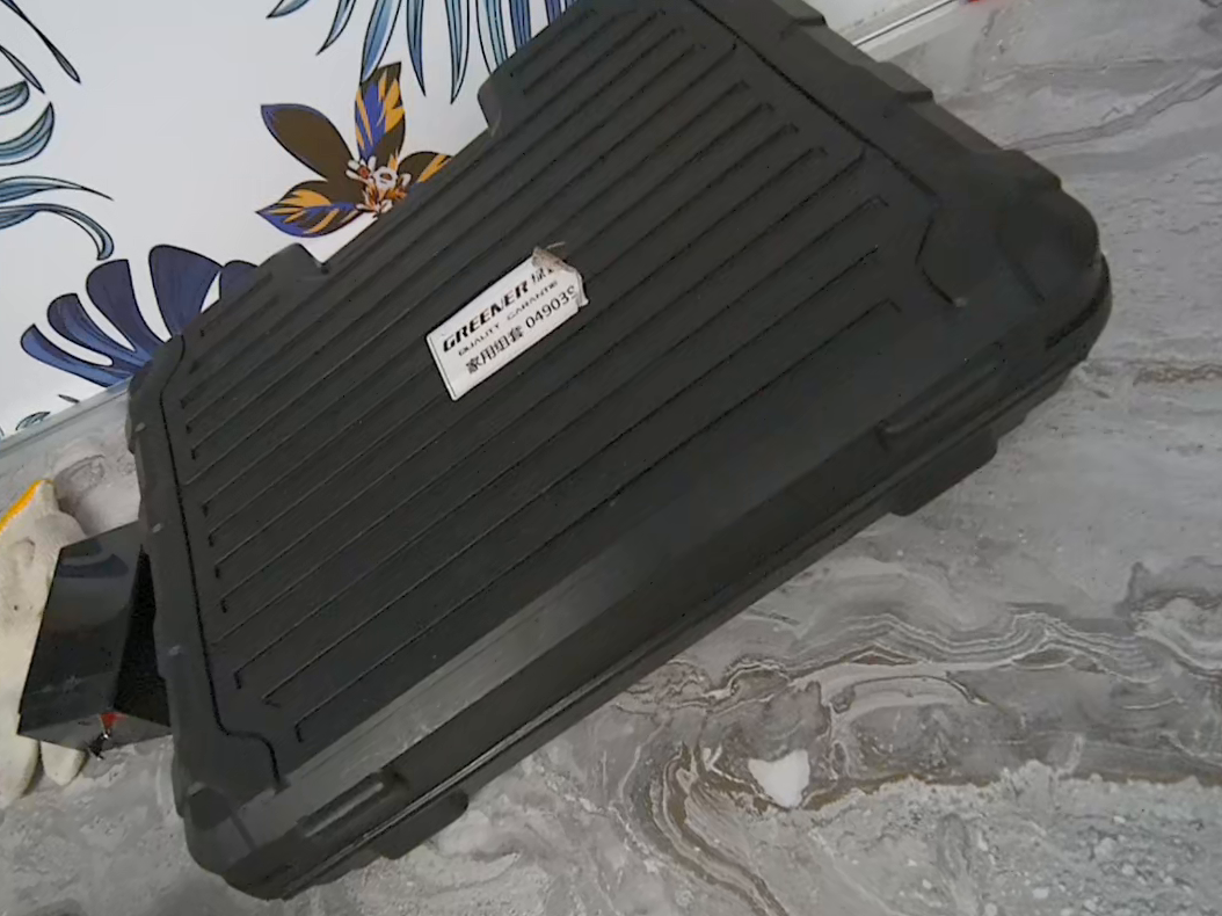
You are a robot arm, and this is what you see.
Please tell me how long the black case is. Say it as you would aloud. -> thirty-five centimetres
